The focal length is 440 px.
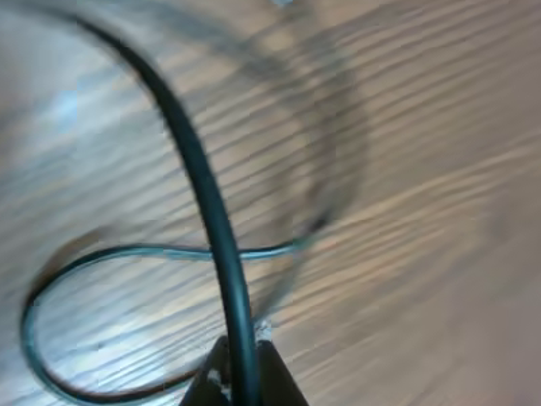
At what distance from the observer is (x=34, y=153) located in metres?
0.173

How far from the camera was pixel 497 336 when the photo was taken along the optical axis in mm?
386

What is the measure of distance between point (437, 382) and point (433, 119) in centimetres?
20.8

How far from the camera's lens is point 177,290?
218mm

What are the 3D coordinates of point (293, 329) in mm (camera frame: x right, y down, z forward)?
(13, 76, 263)

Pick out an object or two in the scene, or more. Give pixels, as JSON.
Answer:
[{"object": "black cable", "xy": [203, 204]}]

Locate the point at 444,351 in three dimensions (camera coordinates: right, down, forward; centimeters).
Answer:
(13.6, 11.7, 34.9)

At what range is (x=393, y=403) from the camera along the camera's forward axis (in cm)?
32.8

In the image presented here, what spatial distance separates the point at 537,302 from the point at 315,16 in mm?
344

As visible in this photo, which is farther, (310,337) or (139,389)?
(310,337)

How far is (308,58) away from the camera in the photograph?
9.21 inches

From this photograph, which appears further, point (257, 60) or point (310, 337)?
point (310, 337)

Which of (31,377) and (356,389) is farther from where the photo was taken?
(356,389)

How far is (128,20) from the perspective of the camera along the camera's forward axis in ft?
0.602

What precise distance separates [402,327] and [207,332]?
0.155 metres

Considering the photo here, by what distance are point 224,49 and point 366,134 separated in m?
0.102

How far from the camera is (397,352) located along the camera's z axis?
318 mm

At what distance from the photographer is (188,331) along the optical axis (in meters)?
0.226
